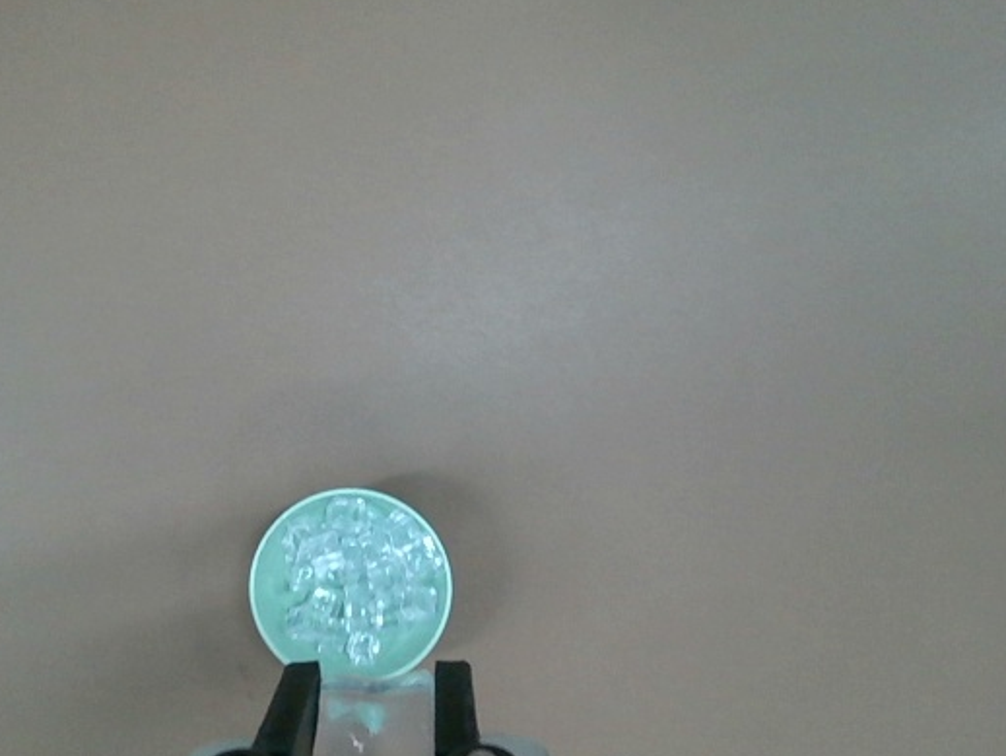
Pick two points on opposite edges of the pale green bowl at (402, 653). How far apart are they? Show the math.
Physical size ≈ 13.5 cm
Opposite edges: (249, 583), (451, 583)
Apparent size = 451 - 249 = 202 px
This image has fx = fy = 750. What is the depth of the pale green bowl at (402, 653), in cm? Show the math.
Distance = focal length · physical size / apparent size = 750 · 13.5 / 202 = 50.1 cm
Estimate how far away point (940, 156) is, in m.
0.534
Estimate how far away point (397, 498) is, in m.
0.545
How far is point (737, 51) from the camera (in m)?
0.529
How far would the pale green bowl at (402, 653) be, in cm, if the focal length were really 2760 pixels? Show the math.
Distance = focal length · physical size / apparent size = 2760 · 13.5 / 202 = 184.5 cm
